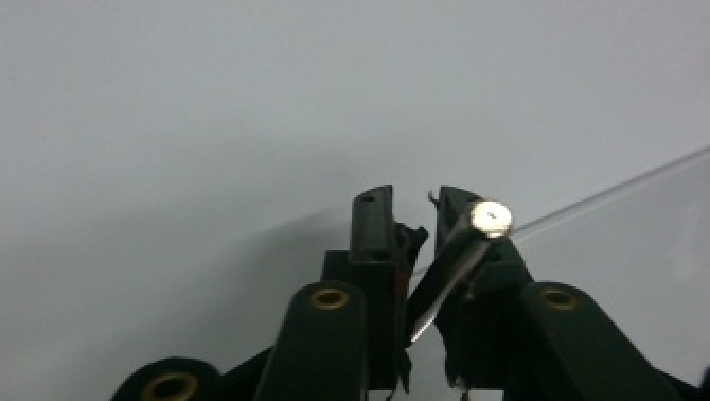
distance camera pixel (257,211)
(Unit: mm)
131 mm
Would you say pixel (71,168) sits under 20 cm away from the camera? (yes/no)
yes
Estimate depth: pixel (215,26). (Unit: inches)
6.5 in
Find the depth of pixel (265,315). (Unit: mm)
116 mm
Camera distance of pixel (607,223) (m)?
0.150 m
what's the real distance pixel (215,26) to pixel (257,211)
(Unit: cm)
7.6 cm
